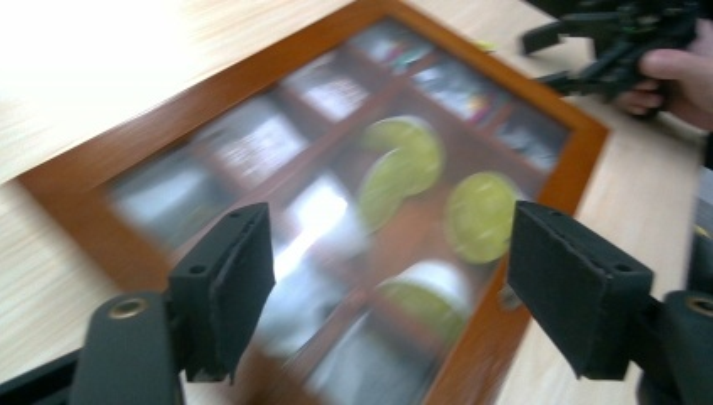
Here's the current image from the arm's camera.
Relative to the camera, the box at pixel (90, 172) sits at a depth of 157 mm.
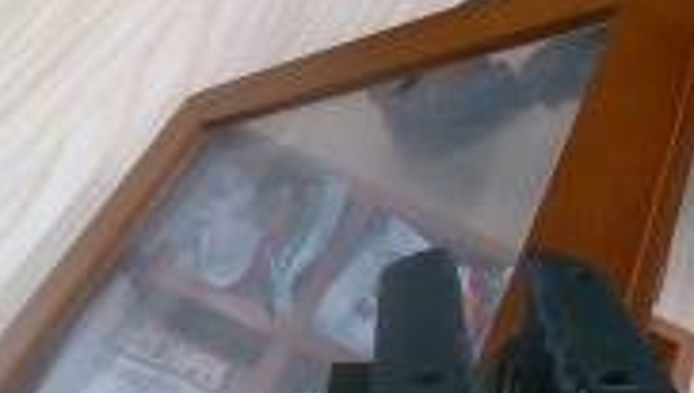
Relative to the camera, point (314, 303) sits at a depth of 207 mm.
